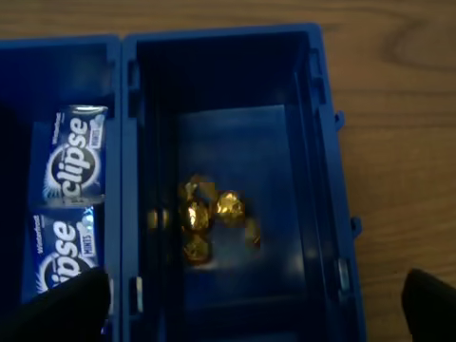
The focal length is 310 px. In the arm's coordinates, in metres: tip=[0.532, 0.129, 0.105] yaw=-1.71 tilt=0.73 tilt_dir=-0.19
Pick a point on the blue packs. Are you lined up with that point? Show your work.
Blue packs: pixel (69, 162)
Where the gripper would land, going straight down: (251, 258)
Error right in the picture ≈ -0.113 m
Error up in the picture ≈ 0.054 m
Picture right, in the arm's axes = (cos(yaw), sin(yaw)) = (cos(-1.71), sin(-1.71)) = (-0.139, -0.990)
Picture up, in the arm's axes = (-sin(yaw), cos(yaw)) = (0.990, -0.139)
Move = error right · picture right + error up · picture up = -0.113 · (-0.139, -0.990) + 0.054 · (0.990, -0.139) = (0.069, 0.104) m
New position = tip + move = (0.532, 0.129) + (0.069, 0.104) = (0.601, 0.233) m
Length of the move = √(0.069² + 0.104²) = 0.125 m
Lined up (within 0.02 m)? 0.125 ≥ 0.02, so no
